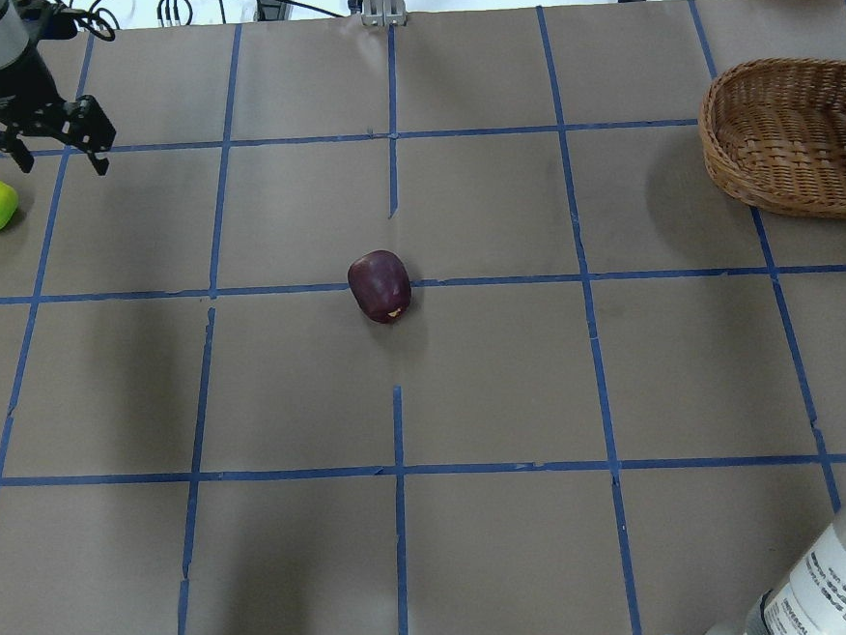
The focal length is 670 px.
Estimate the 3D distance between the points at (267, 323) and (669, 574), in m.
0.546
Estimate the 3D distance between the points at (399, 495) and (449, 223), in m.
0.363
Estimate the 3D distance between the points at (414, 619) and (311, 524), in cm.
15.1
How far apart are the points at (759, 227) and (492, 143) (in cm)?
37.2
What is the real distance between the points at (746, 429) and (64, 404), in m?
0.819
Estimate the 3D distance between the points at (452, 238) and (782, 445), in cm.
46.1
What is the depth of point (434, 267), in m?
0.893
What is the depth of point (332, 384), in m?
0.833
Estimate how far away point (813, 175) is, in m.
0.901
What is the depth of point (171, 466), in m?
0.801
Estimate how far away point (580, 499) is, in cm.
76.4
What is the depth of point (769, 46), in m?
1.009
